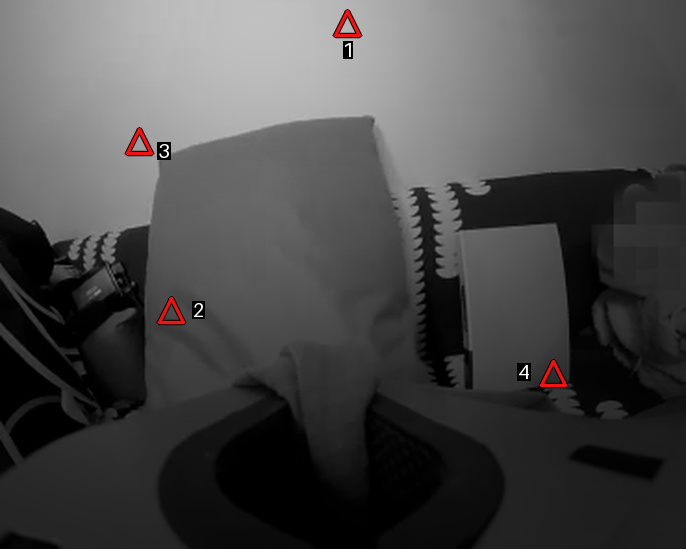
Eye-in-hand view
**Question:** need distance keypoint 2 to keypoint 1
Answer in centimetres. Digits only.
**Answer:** 51.4

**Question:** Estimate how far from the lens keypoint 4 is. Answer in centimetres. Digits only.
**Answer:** 36.0

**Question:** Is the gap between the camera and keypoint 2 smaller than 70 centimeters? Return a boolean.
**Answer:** true

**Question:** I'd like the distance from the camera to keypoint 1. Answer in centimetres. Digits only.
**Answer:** 35.6

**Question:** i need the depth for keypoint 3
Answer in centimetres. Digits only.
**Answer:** 42.9

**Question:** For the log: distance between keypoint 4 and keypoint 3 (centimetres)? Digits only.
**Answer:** 82.0

